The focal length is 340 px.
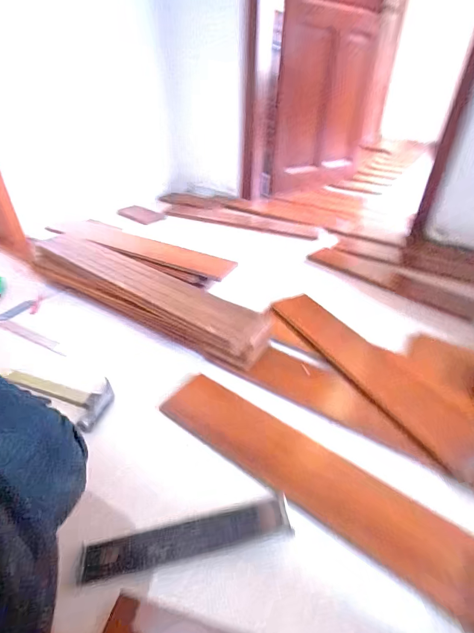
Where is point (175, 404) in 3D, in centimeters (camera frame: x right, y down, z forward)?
(-13.5, 19.3, 73.2)

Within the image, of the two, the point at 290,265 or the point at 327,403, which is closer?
the point at 327,403

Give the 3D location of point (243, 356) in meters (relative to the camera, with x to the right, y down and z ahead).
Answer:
(0.015, 0.093, 0.790)

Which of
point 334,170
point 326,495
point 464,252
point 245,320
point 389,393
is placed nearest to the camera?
point 326,495

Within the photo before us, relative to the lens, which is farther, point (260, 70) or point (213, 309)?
point (260, 70)

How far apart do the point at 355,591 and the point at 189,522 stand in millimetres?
260

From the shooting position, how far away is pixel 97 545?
0.514m

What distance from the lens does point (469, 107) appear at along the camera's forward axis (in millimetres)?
1310

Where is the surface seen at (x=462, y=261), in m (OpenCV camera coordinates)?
(0.912, -0.222, 1.356)

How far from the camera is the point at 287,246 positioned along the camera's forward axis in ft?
5.294

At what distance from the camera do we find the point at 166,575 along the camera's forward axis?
52.5cm

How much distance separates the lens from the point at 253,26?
1735mm

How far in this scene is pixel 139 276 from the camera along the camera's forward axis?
3.221 ft

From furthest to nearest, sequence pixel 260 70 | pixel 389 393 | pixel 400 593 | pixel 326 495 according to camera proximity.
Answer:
pixel 260 70 > pixel 389 393 > pixel 326 495 > pixel 400 593

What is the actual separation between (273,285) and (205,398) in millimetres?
1012

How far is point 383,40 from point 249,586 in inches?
112.28

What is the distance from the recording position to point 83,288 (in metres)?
1.052

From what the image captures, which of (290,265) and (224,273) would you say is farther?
(290,265)

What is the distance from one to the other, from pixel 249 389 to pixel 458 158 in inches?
53.83

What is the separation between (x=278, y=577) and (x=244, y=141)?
2028 millimetres

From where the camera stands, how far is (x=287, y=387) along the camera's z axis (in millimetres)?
844

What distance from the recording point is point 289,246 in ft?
5.273

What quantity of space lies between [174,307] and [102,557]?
1.719 ft
